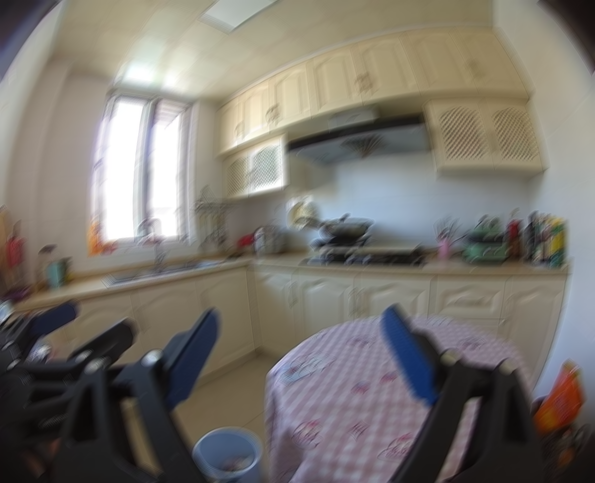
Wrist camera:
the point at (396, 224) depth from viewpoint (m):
1.56
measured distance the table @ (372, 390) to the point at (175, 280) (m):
1.15
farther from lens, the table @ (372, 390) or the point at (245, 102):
point at (245, 102)
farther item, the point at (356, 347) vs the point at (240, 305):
point at (240, 305)
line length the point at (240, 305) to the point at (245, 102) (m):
1.73
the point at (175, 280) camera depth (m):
1.14
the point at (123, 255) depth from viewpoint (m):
1.32
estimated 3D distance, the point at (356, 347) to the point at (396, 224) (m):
1.25
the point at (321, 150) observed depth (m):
1.45
